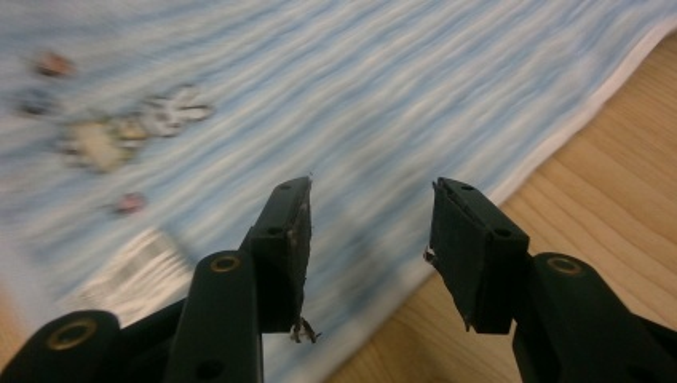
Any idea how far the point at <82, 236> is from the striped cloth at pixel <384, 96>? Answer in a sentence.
A straight line from the point at <82, 236> to the striped cloth at pixel <384, 96> would be 14.9cm long.
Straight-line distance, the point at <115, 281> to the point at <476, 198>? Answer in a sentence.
The point at <115, 281> and the point at <476, 198> sit about 13.7cm from each other.
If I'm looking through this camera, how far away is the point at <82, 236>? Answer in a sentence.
The camera sees the point at <82, 236> at a depth of 14.4cm.
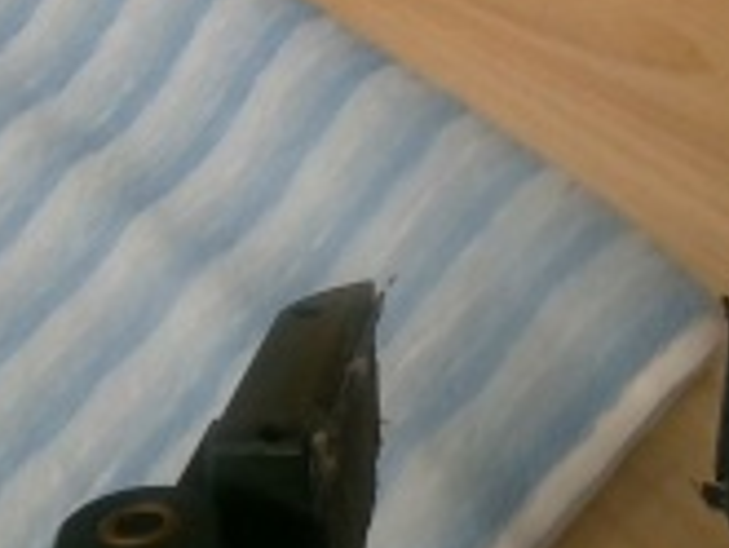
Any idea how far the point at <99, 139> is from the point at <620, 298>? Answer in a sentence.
A straight line from the point at <99, 139> to the point at <620, 298> would be 11.5cm long.
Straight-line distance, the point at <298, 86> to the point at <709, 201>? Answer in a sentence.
The point at <298, 86> and the point at <709, 201> sit about 8.7cm from each other.
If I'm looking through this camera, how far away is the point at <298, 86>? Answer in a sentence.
The camera sees the point at <298, 86> at a depth of 20.6cm.
